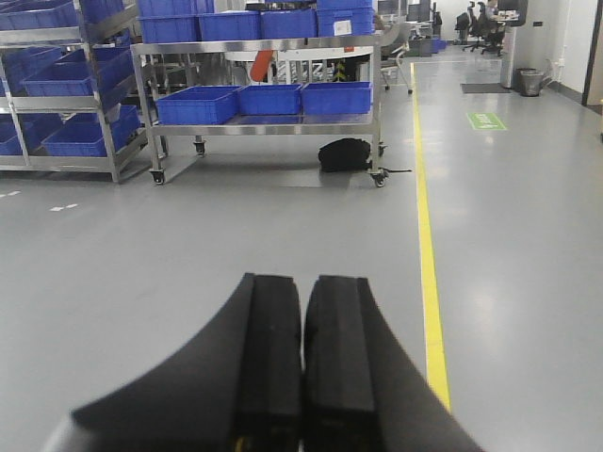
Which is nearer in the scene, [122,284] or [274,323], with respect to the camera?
[274,323]

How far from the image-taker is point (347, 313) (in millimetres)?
95

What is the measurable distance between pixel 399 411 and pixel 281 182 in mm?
2802

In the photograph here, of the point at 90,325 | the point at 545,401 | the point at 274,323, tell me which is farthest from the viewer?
the point at 90,325

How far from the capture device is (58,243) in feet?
7.244

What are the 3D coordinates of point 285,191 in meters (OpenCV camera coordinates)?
(-0.020, -0.077, 2.708)

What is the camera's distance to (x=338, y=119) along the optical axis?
9.248ft

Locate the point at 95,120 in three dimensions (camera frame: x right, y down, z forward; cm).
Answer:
(-133.2, -58.4, 323.1)

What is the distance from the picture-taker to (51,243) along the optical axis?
7.253 ft

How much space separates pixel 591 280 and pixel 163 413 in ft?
6.899

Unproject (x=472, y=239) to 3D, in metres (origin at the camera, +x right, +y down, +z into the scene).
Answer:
(0.823, 0.157, 2.105)

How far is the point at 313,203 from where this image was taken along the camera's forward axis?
252.6 cm

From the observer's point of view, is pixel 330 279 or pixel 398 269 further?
pixel 398 269

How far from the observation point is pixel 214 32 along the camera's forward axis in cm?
265.5

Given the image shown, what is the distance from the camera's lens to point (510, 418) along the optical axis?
121.1cm

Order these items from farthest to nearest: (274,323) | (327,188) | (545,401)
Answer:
(327,188), (545,401), (274,323)

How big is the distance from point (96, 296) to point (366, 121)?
1.688 m

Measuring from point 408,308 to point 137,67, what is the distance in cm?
203.5

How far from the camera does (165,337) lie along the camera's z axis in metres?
1.540

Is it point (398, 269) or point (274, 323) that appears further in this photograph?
point (398, 269)

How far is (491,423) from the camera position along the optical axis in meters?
1.197

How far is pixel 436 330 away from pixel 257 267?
74.2cm

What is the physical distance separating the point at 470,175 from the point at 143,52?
81.35 inches
